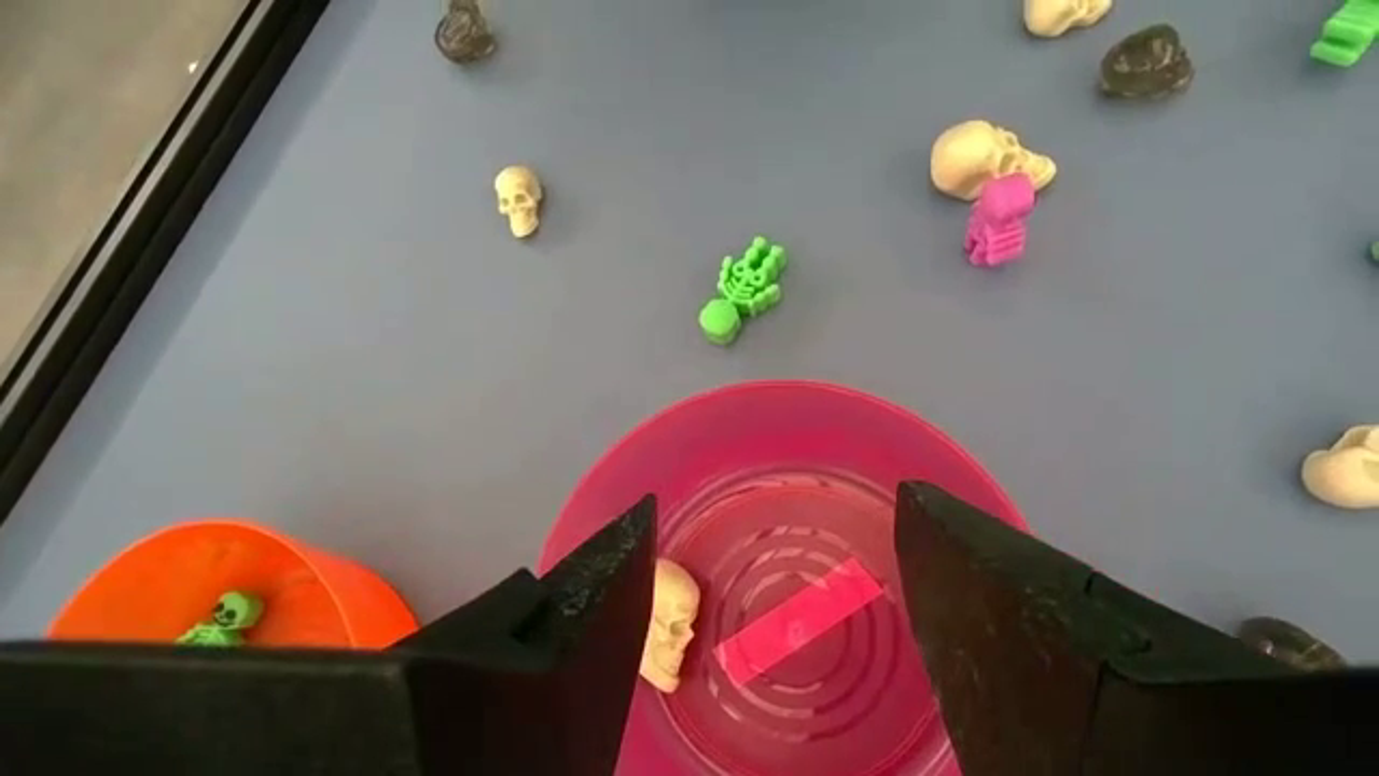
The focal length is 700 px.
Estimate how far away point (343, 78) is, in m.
0.291
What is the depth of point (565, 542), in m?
0.173
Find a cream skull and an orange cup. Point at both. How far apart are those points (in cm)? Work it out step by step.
Cream skull: at (979, 154), depth ≈ 19.6 cm
Orange cup: at (160, 580), depth ≈ 21.1 cm
Difference in the image plane ≈ 27.4 cm
Depth difference = 21.1 − 19.6 = 1.5 cm
Straight-line distance = √(difference in the image plane² + depth difference²) = √(27.4² + 1.5²) = 27.4 cm
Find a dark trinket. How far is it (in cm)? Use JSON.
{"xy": [1147, 65], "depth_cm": 19.6}
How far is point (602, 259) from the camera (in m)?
0.239
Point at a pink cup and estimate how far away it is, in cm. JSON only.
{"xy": [772, 462], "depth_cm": 20.1}
